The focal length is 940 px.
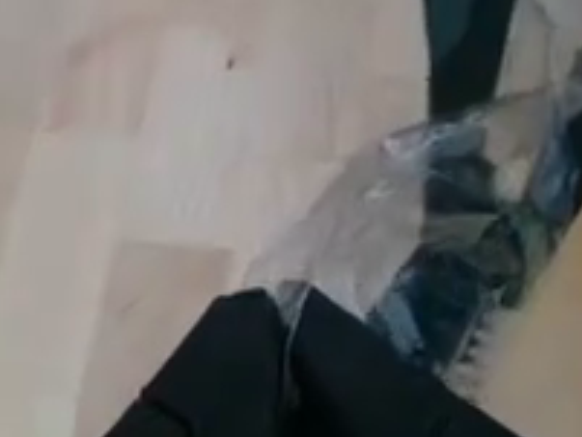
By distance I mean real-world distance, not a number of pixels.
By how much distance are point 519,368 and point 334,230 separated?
0.824 feet

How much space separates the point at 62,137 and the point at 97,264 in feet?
0.22

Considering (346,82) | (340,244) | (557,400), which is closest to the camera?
(340,244)

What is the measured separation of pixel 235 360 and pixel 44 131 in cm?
33.9

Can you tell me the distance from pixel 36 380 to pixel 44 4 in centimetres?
19.0

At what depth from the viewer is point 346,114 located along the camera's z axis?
405 millimetres

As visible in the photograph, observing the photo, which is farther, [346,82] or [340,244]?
[346,82]

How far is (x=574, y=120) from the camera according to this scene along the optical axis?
153mm

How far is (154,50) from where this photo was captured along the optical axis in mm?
424

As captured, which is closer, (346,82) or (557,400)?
(557,400)

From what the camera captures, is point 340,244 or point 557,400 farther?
point 557,400

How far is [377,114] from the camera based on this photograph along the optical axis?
404 mm

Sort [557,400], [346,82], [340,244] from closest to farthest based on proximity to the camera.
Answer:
[340,244] < [557,400] < [346,82]

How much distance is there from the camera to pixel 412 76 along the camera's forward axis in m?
0.41

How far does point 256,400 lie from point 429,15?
0.330 ft

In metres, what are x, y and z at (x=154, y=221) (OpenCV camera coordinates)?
(-0.056, 0.001, 0.381)

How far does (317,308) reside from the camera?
99 millimetres

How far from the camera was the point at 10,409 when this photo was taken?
1.126ft

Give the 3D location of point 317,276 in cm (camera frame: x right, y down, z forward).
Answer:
(0.3, 0.7, 11.2)

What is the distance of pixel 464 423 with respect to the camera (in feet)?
0.24

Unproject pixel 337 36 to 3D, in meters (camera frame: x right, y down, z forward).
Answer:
(0.020, -0.083, 0.425)

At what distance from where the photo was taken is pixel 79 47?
0.43 metres

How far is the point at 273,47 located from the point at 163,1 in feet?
0.20
